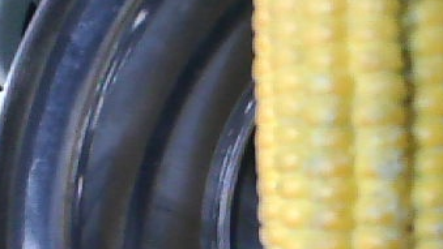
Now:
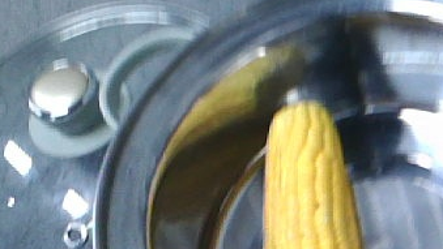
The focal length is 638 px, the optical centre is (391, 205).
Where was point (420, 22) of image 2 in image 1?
out of view
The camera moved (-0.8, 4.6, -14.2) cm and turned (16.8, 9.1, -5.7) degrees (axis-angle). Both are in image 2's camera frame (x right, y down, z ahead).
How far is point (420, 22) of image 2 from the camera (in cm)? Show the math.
Same point in image 1: out of view, so can't triangulate
Depth: about 33.8 cm
